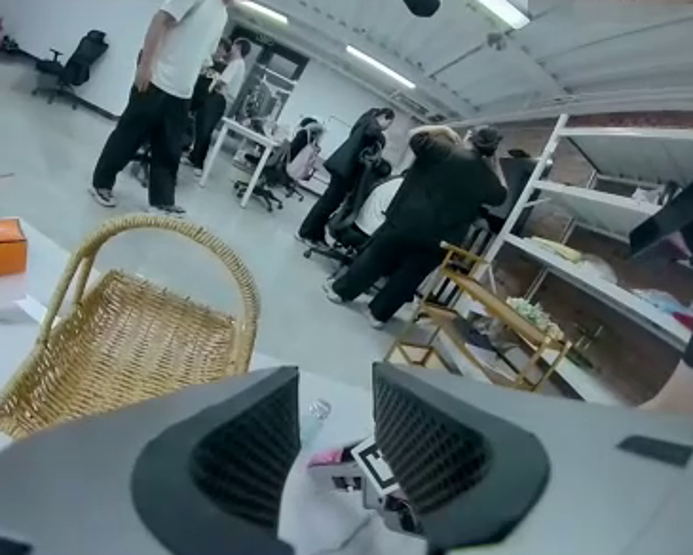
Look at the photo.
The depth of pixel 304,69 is 4.03 m.
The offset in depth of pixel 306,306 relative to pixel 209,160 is -0.72 m.
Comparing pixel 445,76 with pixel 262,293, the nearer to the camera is pixel 262,293.
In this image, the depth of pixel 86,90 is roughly 2.53 m.
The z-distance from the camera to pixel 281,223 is 3.03 m.
